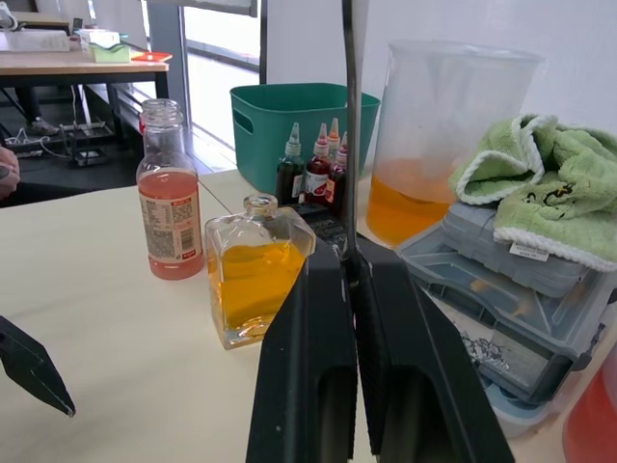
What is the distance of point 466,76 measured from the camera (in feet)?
1.364

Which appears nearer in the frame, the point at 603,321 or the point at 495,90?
the point at 603,321

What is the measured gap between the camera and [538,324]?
286mm

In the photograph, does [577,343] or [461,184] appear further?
[461,184]

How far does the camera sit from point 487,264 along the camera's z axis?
338 mm

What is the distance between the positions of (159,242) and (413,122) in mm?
328

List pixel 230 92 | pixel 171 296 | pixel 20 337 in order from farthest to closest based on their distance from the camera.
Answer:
1. pixel 230 92
2. pixel 171 296
3. pixel 20 337

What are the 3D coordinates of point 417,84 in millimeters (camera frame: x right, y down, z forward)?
(128, -170, 444)

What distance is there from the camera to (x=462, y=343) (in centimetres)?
6.5

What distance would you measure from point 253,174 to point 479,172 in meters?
0.391

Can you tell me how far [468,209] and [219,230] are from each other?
226 mm

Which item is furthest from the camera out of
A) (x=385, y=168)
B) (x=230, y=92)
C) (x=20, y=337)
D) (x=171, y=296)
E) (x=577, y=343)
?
(x=230, y=92)

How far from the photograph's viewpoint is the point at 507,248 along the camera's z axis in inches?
12.53

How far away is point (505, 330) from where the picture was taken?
29.2 centimetres

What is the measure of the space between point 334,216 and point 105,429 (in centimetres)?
37.1

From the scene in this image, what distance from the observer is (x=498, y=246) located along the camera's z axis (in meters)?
0.324

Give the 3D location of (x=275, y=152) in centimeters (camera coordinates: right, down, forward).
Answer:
(-5.2, -11.8, 58.8)

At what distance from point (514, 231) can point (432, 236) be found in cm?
9.9

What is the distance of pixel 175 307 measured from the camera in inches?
15.66

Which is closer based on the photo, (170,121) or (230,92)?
(170,121)

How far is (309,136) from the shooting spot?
59.8 centimetres

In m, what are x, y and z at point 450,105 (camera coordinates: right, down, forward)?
(0.164, -0.142, 0.434)

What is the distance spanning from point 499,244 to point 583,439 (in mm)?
151
